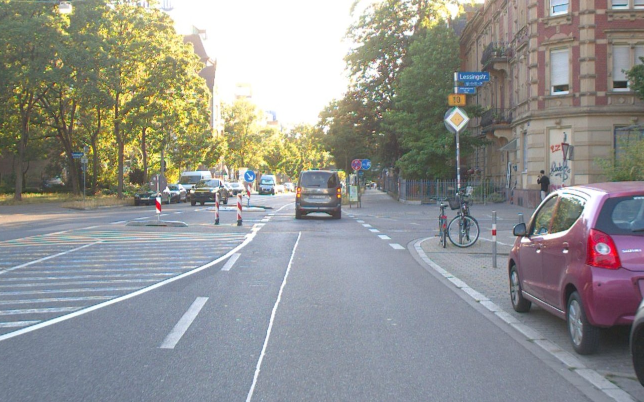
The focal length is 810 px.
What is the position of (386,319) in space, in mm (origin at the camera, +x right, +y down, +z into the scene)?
(712, 1243, 8957)

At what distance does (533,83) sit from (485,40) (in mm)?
16027

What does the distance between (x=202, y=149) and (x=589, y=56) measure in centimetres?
4263

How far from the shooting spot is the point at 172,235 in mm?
20806

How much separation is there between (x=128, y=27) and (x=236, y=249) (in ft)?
140

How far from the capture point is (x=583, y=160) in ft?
122

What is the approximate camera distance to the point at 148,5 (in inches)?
2090

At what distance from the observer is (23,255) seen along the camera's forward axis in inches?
602

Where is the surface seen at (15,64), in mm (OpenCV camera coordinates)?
(-17435, -7377, 45759)

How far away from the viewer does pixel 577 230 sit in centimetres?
747

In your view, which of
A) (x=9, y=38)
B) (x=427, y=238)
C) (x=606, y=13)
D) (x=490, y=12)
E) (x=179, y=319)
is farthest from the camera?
(x=490, y=12)

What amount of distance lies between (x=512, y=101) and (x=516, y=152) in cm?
291

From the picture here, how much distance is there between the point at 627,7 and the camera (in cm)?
3607

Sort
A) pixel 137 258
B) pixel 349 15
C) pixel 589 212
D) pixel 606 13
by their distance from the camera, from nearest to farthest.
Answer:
1. pixel 589 212
2. pixel 137 258
3. pixel 606 13
4. pixel 349 15

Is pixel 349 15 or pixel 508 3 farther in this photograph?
pixel 349 15

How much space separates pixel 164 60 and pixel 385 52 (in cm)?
1574

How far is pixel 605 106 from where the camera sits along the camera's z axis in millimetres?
36830

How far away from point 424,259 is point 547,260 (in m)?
7.36

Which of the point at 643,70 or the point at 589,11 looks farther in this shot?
the point at 589,11

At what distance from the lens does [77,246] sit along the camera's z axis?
17.7 meters

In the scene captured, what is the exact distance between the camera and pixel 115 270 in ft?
43.1

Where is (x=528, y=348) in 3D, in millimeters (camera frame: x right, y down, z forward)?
(1891, 1292, 7449)

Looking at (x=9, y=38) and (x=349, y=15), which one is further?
(x=349, y=15)
